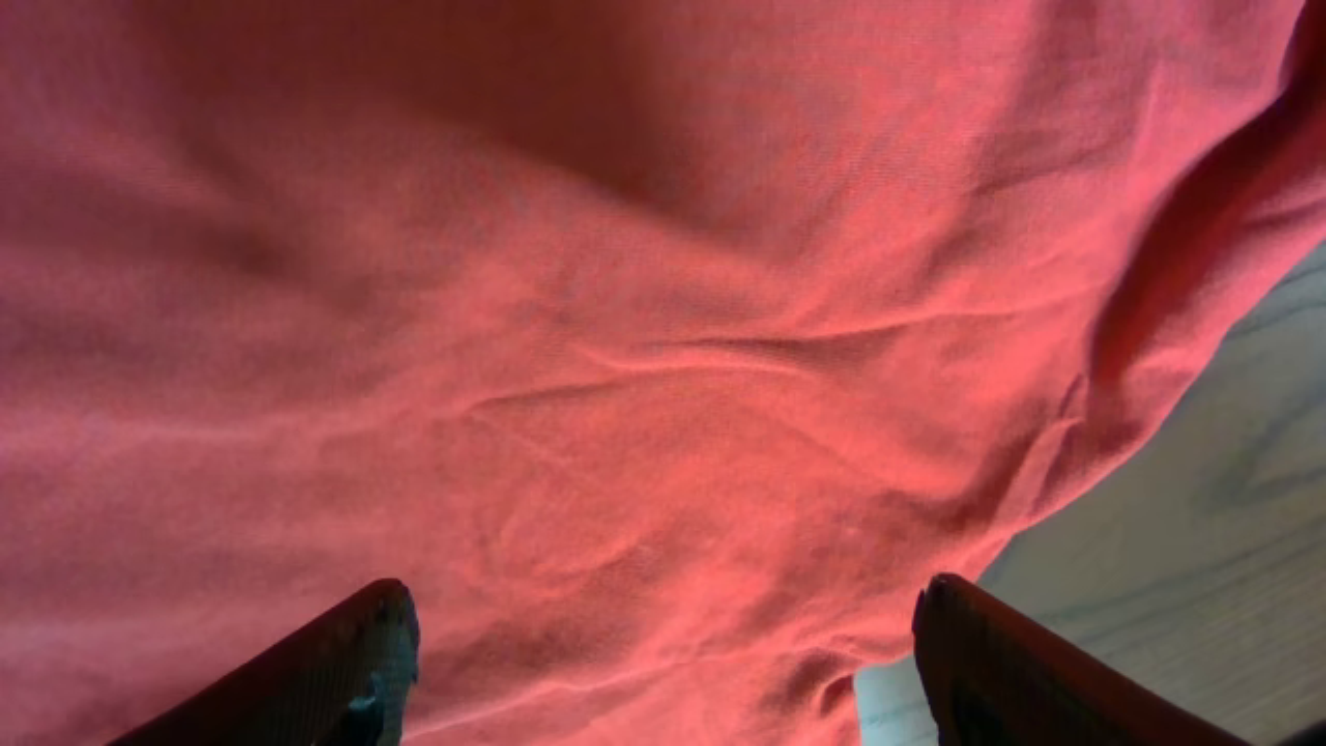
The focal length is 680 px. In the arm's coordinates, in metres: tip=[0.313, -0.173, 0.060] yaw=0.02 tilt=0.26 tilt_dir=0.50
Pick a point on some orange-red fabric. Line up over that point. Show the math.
Orange-red fabric: at (618, 318)
Going straight down, the gripper lands at: (594, 417)
Gap right in the image ≈ 0.006 m
Gap up in the image ≈ 0.025 m
Image right, in the arm's axes = (cos(yaw), sin(yaw)) = (cos(0.02), sin(0.02)) = (1.000, 0.020)
Image up, in the arm's axes = (-sin(yaw), cos(yaw)) = (-0.020, 1.000)
Move = gap right * image right + gap up * image up = 0.006 * (1.000, 0.020) + 0.025 * (-0.020, 1.000) = (0.005, 0.025) m
Goal = tip + move = (0.313, -0.173) + (0.005, 0.025) = (0.318, -0.148) m
Length of the move = sqrt(0.005^2 + 0.025^2) = 0.025 m
Already lined up (within 0.02 m)? 0.025 >= 0.02, so no
